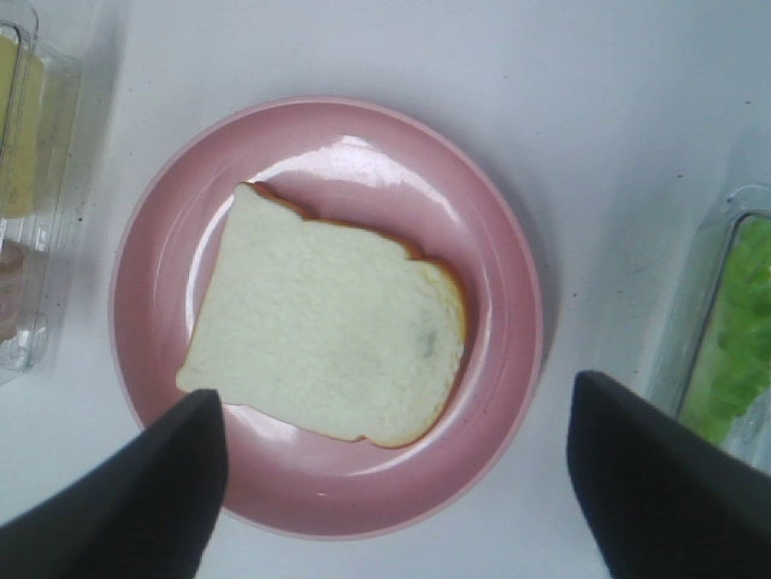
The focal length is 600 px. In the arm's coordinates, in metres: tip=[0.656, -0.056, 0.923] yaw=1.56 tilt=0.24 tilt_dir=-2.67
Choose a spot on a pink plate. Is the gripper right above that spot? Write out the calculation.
Pink plate: pixel (354, 162)
Where the gripper would land: (415, 280)
Error right in the picture ≈ -0.033 m
Error up in the picture ≈ 0.055 m
Picture right, in the arm's axes = (cos(yaw), sin(yaw)) = (cos(1.56), sin(1.56)) = (0.011, 1.000)
Picture up, in the arm's axes = (-sin(yaw), cos(yaw)) = (-1.000, 0.011)
Move = error right × picture right + error up × picture up = -0.033 × (0.011, 1.000) + 0.055 × (-1.000, 0.011) = (-0.055, -0.032) m
New position = tip + move = (0.656, -0.056) + (-0.055, -0.032) = (0.601, -0.088) m
Length of the move = √((-0.055)² + (-0.032)²) = 0.064 m
Lined up (within 0.02 m)? 0.064 ≥ 0.02, so no
